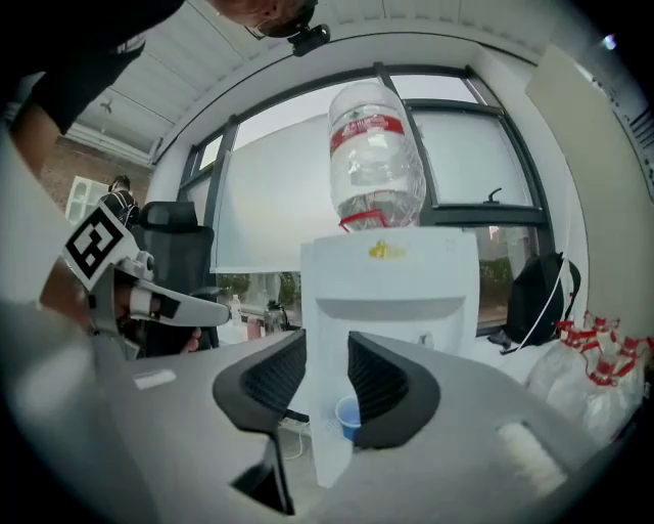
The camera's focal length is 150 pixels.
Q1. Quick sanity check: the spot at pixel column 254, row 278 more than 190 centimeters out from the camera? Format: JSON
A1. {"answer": false}

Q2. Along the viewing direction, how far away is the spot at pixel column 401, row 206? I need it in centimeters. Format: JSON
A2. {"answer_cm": 28}

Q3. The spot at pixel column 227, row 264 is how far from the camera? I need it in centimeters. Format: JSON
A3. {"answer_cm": 117}

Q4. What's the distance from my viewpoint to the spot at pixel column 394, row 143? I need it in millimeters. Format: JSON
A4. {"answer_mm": 259}

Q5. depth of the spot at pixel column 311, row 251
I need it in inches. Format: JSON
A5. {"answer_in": 10}

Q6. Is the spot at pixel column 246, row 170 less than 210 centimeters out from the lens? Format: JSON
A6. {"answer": true}

